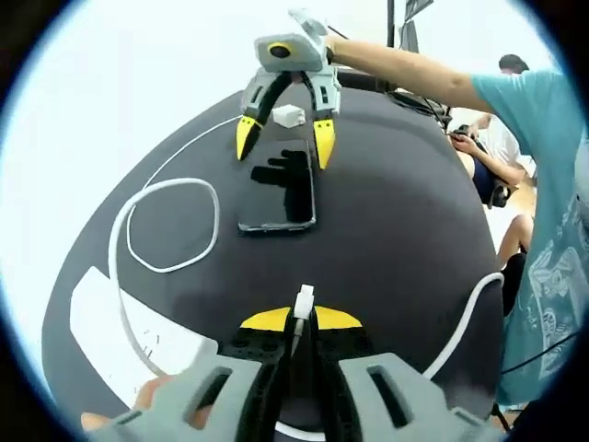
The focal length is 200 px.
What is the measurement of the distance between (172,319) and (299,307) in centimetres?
11.8

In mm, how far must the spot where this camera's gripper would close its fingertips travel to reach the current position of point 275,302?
25

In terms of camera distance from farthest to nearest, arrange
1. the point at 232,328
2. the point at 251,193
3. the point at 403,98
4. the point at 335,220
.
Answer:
the point at 403,98, the point at 251,193, the point at 335,220, the point at 232,328

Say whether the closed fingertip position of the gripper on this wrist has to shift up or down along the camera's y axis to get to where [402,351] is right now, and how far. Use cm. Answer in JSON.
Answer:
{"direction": "down", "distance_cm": 4.5}

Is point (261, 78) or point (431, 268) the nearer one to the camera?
point (431, 268)

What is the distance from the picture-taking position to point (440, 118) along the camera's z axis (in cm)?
38.0

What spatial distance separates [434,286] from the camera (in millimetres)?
132

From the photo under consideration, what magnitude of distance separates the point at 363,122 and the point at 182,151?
1.199 feet

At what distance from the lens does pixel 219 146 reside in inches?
12.23

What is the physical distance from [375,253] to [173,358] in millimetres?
180

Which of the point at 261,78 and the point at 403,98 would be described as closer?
the point at 261,78

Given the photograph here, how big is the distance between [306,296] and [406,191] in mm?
175

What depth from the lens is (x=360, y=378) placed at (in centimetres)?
4.3

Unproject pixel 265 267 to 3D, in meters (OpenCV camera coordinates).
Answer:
(-0.027, 0.039, 0.161)

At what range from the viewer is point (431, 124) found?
35.1 cm

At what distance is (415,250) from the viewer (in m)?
0.16

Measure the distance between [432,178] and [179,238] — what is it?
33.1cm

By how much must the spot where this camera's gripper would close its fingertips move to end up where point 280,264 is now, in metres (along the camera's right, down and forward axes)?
(-0.012, -0.014, 0.037)

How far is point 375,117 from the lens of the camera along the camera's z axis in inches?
14.06

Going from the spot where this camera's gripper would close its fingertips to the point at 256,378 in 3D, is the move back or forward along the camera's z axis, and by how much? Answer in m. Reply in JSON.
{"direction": "back", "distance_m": 0.079}

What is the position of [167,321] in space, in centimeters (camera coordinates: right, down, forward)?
(-9.9, 7.7, 10.9)

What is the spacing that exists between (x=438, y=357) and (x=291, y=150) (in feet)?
0.93

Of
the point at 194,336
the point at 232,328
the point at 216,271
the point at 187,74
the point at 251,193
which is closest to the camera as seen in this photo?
the point at 194,336

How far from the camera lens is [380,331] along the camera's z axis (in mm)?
118

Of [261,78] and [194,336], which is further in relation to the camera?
[261,78]

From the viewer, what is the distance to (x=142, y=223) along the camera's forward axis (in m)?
0.21

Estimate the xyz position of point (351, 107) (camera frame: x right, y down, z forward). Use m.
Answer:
(0.129, -0.275, 0.401)
